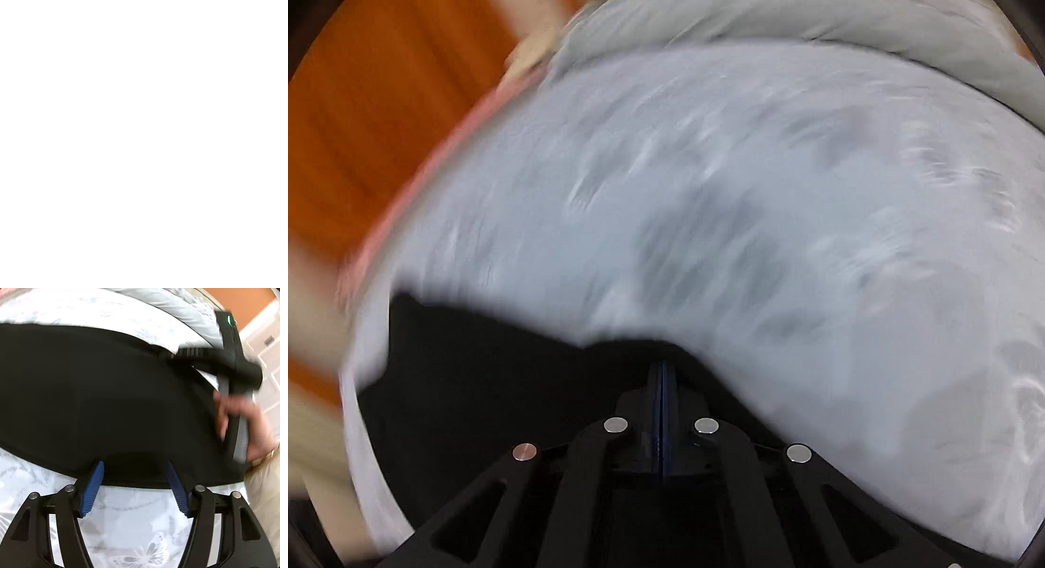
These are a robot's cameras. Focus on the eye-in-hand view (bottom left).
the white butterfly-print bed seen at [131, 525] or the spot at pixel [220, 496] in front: The spot at pixel [220, 496]
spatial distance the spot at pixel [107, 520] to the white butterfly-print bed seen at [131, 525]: 1.0 inches
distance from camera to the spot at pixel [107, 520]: 3.8 inches
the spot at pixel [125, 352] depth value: 6.4 inches
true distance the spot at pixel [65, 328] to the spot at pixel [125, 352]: 4.2 inches
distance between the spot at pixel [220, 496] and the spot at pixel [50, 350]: 8.8 inches
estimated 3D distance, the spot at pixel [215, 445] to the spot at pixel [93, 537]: 8.2 inches
